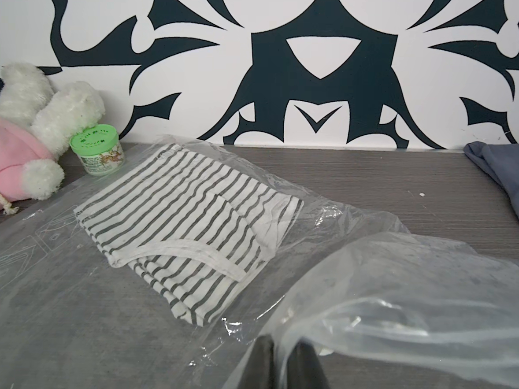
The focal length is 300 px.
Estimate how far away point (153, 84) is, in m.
0.510
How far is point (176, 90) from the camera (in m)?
0.515
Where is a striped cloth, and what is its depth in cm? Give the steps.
Location: (188, 222)
Edges: (140, 275), (227, 166)
Apparent span = √((227 - 140)² + (275 - 166)²) = 139 px
Real span ≈ 20.3 cm
Distance from the camera = focal length × real span / apparent span = 300 × 20.3 / 139 = 43.8 cm
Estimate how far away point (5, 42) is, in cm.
46.6
